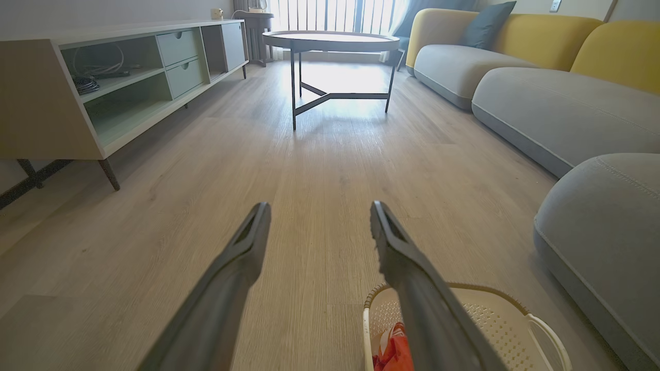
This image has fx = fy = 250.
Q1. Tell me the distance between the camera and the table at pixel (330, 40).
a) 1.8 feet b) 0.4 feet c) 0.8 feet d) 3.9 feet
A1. d

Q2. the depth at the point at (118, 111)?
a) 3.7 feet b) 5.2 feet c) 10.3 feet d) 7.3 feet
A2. a

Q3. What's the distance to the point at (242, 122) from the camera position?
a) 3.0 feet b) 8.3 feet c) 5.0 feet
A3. c

